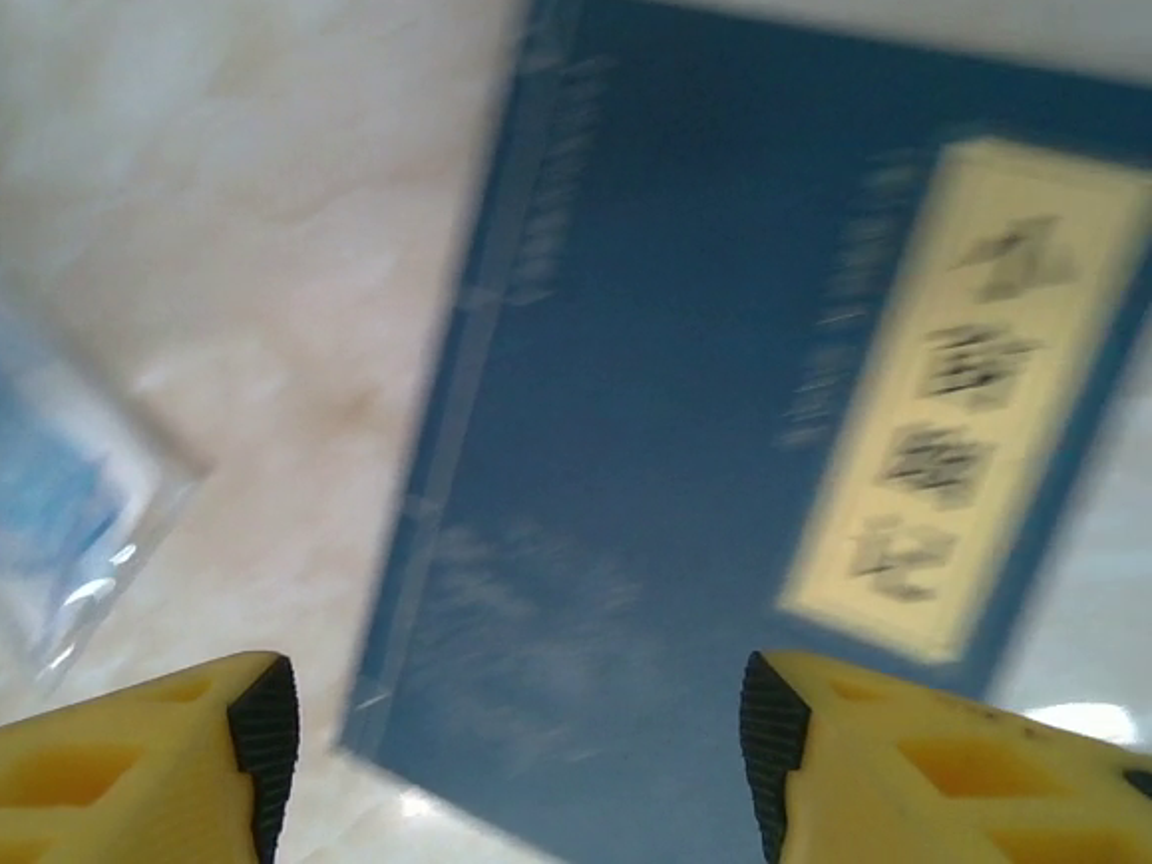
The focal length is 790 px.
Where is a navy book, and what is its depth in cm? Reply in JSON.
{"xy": [804, 287], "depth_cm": 14.6}
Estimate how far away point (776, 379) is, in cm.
14.9
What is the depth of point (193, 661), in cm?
21.6
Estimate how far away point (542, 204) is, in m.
0.16
